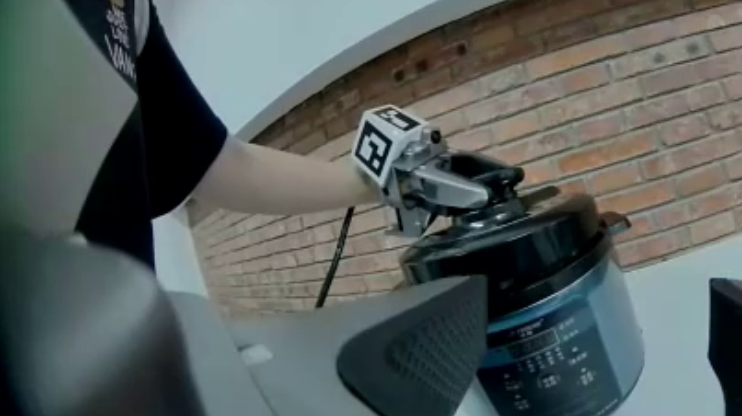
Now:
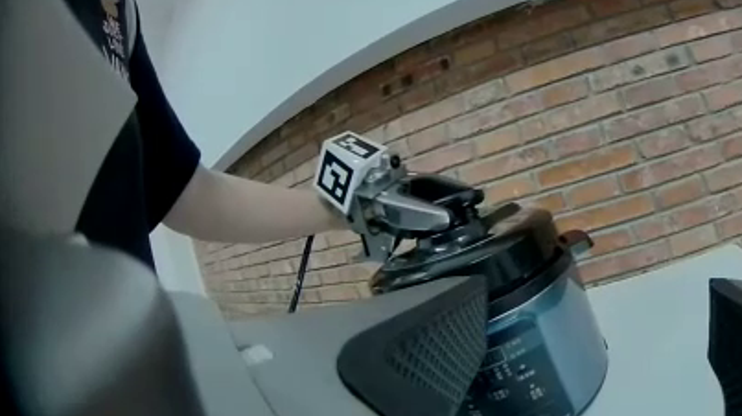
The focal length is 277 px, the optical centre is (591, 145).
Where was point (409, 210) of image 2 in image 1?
[447, 186]
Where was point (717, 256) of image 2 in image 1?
[736, 244]
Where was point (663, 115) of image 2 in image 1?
[684, 102]
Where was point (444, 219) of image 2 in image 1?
[483, 197]
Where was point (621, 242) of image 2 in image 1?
[642, 229]
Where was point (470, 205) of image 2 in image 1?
[509, 183]
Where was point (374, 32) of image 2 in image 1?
[391, 14]
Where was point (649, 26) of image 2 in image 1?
[669, 15]
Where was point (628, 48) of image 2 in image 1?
[649, 36]
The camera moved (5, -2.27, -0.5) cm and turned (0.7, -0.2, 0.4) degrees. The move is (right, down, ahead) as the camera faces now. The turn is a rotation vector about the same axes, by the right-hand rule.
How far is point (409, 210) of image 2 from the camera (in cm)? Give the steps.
Same point in image 1: (447, 186)
Lens distortion: too large to triangulate
Depth by eye ≈ 27.6 cm
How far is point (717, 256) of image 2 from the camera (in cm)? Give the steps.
Same point in image 1: (736, 244)
Lens distortion: too large to triangulate
Depth by eye ≈ 56.0 cm
